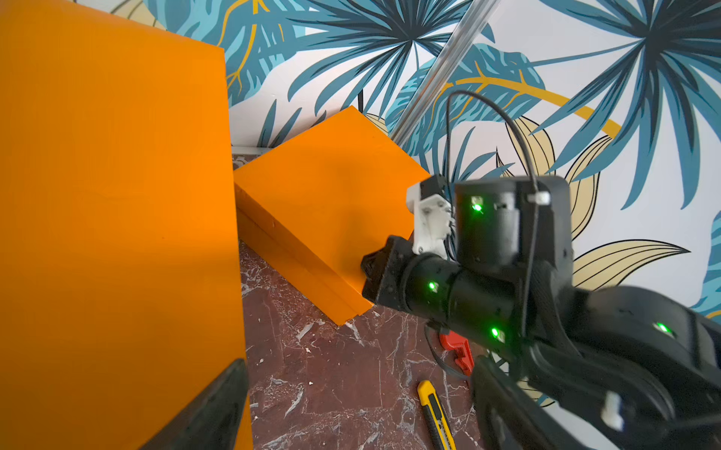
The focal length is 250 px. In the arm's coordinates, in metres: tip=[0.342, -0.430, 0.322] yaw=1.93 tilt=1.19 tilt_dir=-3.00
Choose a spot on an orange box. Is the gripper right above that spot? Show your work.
Orange box: pixel (321, 192)
Spot straight below the gripper: (301, 389)
Gap right in the image ≈ 0.030 m
Gap up in the image ≈ 0.254 m
Image right, in the arm's axes = (cos(yaw), sin(yaw)) = (cos(1.93), sin(1.93)) = (-0.352, 0.936)
Image up, in the arm's axes = (-sin(yaw), cos(yaw)) = (-0.936, -0.352)
Move = gap right × image right + gap up × image up = 0.030 × (-0.352, 0.936) + 0.254 × (-0.936, -0.352) = (-0.248, -0.061) m
Target = tip + move = (0.342, -0.430) + (-0.248, -0.061) = (0.094, -0.491) m
Distance to move = √((-0.248)² + (-0.061)²) = 0.255 m
Lined up (within 0.02 m)? 0.255 ≥ 0.02, so no
